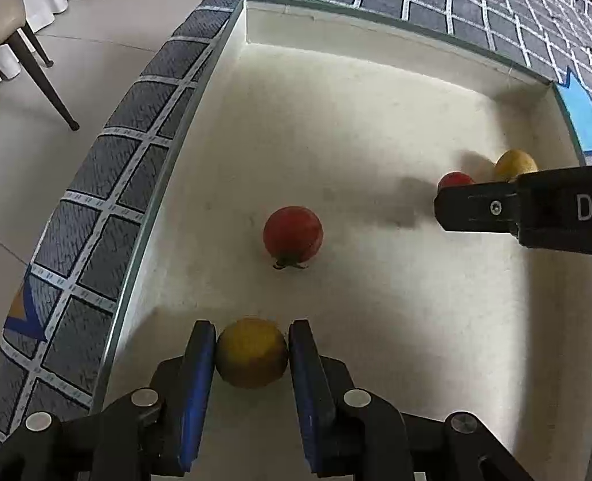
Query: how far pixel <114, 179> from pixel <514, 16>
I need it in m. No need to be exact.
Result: 0.40
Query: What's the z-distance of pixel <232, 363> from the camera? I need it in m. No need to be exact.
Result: 0.11
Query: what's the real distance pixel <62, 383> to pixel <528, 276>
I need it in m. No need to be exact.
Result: 0.23
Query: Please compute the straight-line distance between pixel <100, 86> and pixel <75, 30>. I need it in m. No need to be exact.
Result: 0.45
